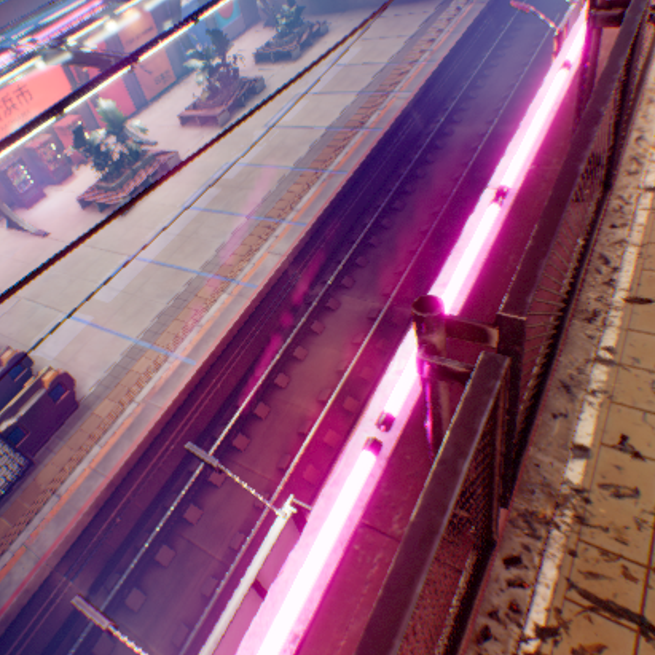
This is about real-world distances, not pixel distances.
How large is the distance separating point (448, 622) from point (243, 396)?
11.9 m

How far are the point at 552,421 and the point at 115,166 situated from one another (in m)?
19.6

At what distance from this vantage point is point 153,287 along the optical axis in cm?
1563

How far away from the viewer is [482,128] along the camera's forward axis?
2060 cm

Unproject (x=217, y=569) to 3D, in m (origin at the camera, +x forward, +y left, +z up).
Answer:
(10.70, 2.38, -5.06)

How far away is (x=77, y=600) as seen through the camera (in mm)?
3241

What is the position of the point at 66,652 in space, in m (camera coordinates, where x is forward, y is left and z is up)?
(10.01, 5.35, -6.60)

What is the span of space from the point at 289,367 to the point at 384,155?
9.92 m

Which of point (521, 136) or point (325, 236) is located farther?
point (325, 236)

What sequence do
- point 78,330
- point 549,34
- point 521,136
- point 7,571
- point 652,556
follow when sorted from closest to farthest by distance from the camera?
1. point 652,556
2. point 521,136
3. point 7,571
4. point 78,330
5. point 549,34

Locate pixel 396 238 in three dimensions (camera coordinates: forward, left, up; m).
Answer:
(17.02, -2.10, 2.95)

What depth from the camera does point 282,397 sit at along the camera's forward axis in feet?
44.1

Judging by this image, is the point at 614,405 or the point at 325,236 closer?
the point at 614,405

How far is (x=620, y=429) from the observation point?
366 centimetres

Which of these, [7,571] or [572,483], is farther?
[7,571]

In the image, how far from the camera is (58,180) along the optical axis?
22240 millimetres

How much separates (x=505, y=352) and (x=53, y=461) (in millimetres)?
12823

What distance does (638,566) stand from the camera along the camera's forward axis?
3.11 meters

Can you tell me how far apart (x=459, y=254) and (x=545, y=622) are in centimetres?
281

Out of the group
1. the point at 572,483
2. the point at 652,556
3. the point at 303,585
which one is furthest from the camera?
the point at 572,483

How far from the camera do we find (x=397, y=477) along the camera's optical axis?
101 inches

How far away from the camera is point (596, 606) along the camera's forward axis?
301 cm

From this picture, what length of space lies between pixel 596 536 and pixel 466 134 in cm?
1972
